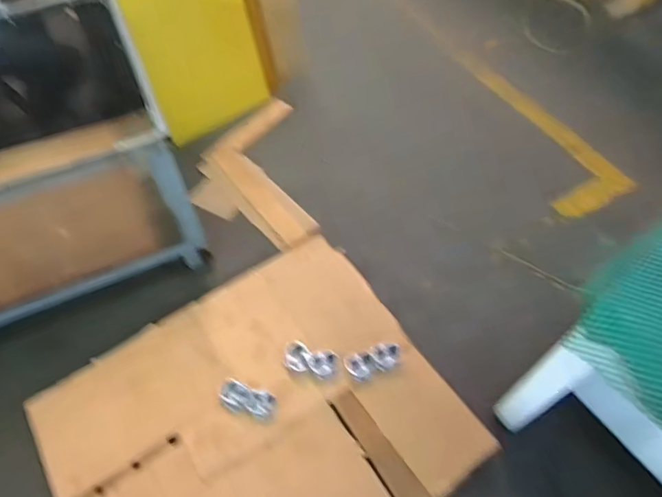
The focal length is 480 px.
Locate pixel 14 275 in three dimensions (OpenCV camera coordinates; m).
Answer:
(-0.857, 0.073, 1.292)

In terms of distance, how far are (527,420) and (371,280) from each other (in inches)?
30.69

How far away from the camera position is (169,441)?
4.078 ft

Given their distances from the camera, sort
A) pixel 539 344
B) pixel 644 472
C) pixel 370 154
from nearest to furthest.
pixel 644 472
pixel 539 344
pixel 370 154

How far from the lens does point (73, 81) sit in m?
2.00

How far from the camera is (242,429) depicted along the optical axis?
1267mm

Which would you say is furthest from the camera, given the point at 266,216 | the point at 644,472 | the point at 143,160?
the point at 266,216

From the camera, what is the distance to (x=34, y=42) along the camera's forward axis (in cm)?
193.4

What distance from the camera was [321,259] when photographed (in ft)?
5.01

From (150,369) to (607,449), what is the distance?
1.26m

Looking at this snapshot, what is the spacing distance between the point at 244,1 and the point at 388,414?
5.077 ft

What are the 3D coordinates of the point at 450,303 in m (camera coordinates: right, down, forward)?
(0.430, 0.200, 1.726)

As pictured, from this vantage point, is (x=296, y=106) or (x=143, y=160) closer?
(x=143, y=160)

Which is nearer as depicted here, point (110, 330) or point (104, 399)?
point (104, 399)

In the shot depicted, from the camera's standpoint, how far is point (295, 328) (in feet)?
4.62

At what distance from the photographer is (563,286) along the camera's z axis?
1547mm

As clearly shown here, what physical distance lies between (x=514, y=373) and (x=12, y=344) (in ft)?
5.39

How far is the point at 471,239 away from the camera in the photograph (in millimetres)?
1691

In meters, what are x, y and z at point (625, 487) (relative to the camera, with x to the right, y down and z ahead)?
(0.770, 0.625, 1.247)

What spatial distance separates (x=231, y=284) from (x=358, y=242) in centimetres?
60.8

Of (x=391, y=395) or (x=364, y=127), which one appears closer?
(x=391, y=395)

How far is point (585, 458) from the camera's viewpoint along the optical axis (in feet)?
4.20

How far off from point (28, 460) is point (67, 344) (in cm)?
36.3
